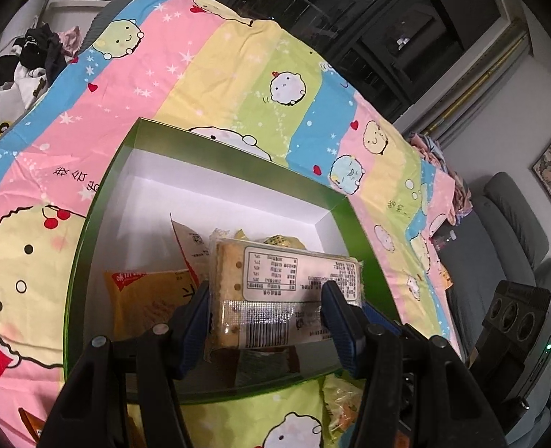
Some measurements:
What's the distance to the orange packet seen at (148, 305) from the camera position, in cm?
The range from the camera to the orange packet seen at (148, 305) is 12 cm.
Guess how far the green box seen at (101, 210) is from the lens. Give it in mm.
The estimated depth of the green box seen at (101, 210) from the camera is 110 mm.
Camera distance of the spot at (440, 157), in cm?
The distance from the camera to the spot at (440, 157) is 69 cm.
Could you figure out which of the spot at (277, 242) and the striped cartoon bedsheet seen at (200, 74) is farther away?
Between the spot at (277, 242) and the striped cartoon bedsheet seen at (200, 74), the greater distance from the camera belongs to the striped cartoon bedsheet seen at (200, 74).
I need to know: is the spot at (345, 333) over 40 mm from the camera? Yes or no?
yes
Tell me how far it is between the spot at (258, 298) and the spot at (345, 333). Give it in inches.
distance from the spot at (258, 298) to the spot at (345, 333) is roughly 2 in
